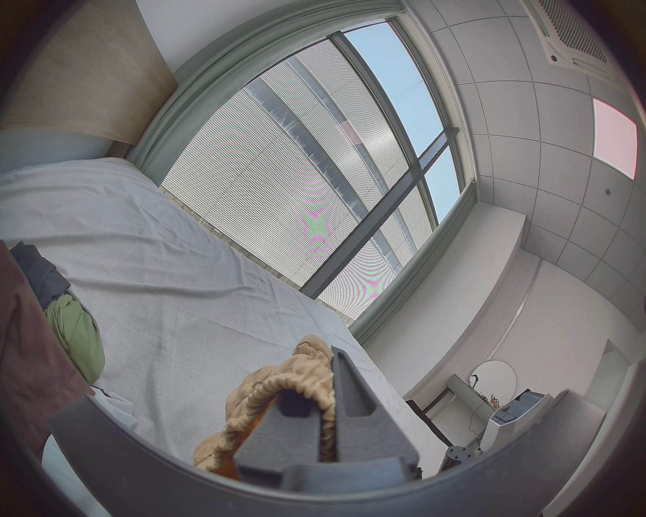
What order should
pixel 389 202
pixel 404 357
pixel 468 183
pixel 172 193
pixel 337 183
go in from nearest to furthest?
pixel 172 193
pixel 337 183
pixel 389 202
pixel 404 357
pixel 468 183

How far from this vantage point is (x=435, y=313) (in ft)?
5.735

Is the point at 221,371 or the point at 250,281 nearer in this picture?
the point at 221,371

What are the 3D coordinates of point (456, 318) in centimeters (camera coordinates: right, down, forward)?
(148.2, 66.1, 157.1)

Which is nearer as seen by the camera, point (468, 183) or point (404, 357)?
point (404, 357)

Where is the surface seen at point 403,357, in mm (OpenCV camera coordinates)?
(904, 1101, 1676)

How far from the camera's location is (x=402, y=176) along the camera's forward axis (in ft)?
5.159

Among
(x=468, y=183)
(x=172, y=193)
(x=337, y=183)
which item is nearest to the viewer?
(x=172, y=193)

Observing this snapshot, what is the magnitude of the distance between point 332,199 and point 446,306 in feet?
5.675

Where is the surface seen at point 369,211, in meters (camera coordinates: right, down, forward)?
(0.440, -0.437, 1.570)

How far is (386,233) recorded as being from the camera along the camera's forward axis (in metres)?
1.652

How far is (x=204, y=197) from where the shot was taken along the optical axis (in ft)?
2.969

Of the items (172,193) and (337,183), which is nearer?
(172,193)

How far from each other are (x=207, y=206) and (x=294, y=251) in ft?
2.344

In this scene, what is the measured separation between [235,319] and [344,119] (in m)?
1.452

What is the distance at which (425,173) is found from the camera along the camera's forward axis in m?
1.509

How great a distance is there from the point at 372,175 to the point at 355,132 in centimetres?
39.9

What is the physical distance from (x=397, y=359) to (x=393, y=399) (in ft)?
3.529

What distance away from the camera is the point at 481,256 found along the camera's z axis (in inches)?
67.74

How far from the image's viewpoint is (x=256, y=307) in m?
0.653

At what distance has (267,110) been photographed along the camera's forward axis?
0.861 m

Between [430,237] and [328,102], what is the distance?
1.759m

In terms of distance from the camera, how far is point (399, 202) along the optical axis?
148.9cm
